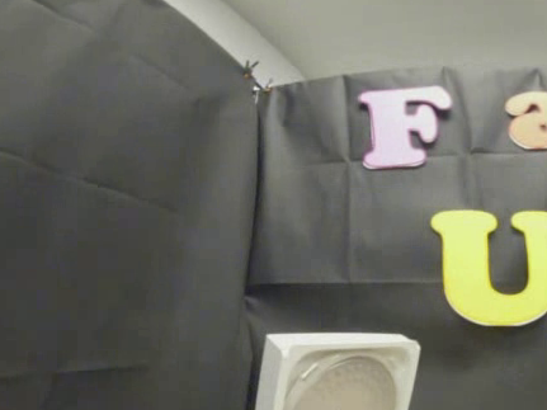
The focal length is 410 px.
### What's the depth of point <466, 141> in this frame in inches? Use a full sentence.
In camera coordinates, point <466, 141> has a depth of 41.8 inches.

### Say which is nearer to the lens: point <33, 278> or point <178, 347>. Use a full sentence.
Point <33, 278> and point <178, 347> differ in depth, and the closer of them is point <33, 278>.

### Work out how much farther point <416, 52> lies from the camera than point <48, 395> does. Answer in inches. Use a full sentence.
Depth-wise, point <416, 52> exceeds point <48, 395> by 94.3 inches.

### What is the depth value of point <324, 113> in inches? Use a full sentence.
Point <324, 113> is at a depth of 51.4 inches.

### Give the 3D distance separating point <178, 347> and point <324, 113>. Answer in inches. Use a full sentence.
As the crow flies, point <178, 347> to point <324, 113> is 36.5 inches.

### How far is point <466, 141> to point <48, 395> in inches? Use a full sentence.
distance from point <466, 141> to point <48, 395> is roughly 47.7 inches

